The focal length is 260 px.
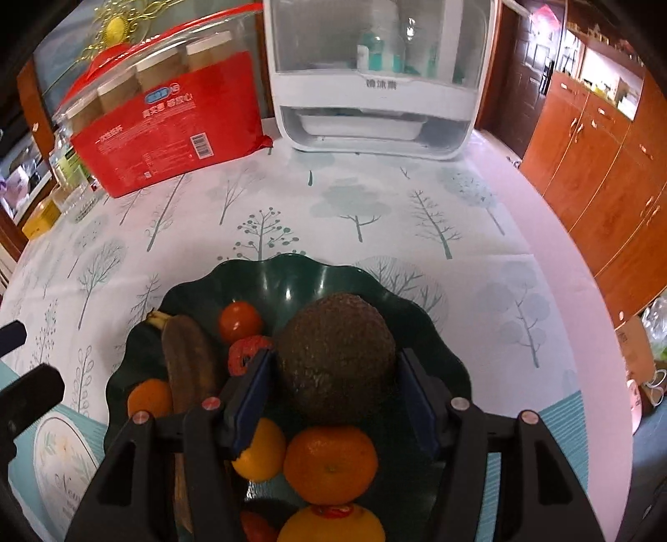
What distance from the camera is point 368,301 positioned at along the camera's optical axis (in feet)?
0.52

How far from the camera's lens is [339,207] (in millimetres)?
238

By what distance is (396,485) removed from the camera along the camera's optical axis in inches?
4.19

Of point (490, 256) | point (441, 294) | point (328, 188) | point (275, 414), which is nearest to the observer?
point (275, 414)

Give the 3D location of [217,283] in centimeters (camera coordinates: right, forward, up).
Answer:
(-8.2, 16.5, 0.3)

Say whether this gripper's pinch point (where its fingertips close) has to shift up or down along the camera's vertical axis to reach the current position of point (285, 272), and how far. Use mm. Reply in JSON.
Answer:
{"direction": "up", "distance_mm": 46}

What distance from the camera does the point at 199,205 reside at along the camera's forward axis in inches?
9.85

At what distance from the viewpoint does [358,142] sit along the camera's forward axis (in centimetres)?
28.8

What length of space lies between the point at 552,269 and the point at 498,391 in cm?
15.9

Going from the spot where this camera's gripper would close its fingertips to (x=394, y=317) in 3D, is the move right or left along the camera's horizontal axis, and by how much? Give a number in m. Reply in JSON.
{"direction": "right", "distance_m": 0.036}

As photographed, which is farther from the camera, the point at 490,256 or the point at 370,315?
the point at 490,256

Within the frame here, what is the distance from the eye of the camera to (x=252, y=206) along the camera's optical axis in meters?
0.24

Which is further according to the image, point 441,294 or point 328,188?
point 328,188

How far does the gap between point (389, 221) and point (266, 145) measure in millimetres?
221

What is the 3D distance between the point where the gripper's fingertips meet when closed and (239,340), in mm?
56

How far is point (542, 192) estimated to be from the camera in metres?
1.25

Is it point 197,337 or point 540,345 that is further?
point 540,345

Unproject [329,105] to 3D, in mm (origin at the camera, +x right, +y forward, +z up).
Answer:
(-6, 224, 195)

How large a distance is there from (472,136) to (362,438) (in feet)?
1.60

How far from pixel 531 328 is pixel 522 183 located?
251 millimetres

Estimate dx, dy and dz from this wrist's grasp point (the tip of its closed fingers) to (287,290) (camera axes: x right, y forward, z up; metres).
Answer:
(-0.032, 0.038, 0.034)

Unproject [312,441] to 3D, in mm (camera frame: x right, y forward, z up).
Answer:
(-10, 101, -71)

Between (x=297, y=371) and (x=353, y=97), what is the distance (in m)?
0.26

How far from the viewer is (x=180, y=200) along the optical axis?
26.0 centimetres

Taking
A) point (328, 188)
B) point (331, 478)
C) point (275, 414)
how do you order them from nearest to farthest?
point (331, 478)
point (275, 414)
point (328, 188)

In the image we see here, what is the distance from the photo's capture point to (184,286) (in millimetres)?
161

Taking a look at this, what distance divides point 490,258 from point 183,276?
280 millimetres
